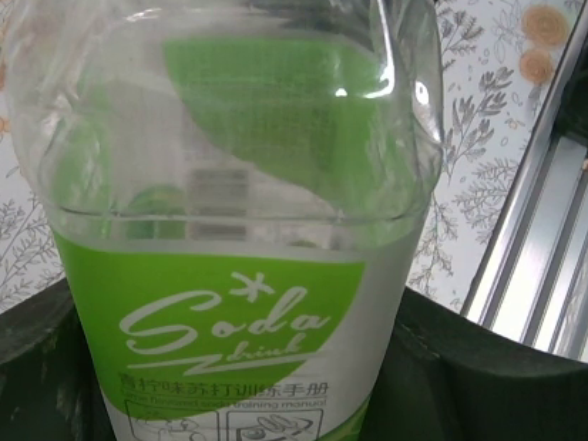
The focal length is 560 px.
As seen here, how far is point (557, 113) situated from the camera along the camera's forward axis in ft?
1.469

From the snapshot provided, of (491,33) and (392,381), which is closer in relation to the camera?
(392,381)

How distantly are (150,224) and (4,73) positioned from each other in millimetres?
387

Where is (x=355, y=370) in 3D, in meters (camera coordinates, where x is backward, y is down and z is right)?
(-0.088, 0.023, 0.009)

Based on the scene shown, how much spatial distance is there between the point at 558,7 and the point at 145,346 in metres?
0.501

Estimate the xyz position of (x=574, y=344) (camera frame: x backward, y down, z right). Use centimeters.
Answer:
(-40.6, 8.3, 18.8)

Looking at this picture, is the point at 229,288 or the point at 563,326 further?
the point at 563,326

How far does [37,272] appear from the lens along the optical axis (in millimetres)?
355

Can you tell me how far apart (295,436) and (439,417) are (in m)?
0.032

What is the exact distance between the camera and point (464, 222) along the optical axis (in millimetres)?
414

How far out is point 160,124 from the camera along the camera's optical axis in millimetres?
71

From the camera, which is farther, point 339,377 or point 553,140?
point 553,140

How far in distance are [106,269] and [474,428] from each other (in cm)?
4.7

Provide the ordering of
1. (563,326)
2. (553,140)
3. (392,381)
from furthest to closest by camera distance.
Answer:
(553,140)
(563,326)
(392,381)

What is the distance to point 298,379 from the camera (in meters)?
0.085

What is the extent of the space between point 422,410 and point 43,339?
0.174 feet

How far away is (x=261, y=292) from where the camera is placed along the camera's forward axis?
0.237ft

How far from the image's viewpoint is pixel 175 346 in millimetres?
79

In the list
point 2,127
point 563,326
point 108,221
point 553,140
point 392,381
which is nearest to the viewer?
point 108,221

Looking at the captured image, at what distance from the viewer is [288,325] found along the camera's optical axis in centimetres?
7.6

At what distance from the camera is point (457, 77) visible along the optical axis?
442 mm

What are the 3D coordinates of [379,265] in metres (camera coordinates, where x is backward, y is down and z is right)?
(-0.074, 0.006, 0.011)
